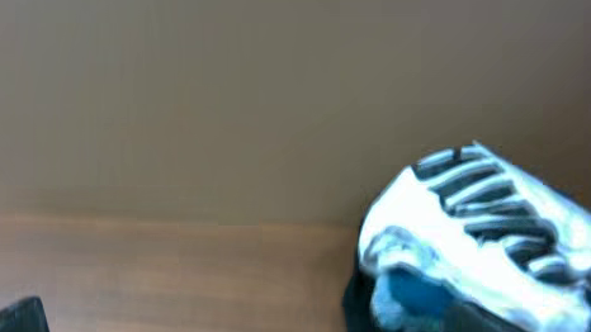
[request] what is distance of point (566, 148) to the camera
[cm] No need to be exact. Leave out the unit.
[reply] 57
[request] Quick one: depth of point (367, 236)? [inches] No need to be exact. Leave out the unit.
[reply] 18
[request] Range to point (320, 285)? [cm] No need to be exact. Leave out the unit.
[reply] 54
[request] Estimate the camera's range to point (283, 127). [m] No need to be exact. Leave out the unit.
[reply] 0.58
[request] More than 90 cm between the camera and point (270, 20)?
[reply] no
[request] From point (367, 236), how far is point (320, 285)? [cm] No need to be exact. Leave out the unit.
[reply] 11
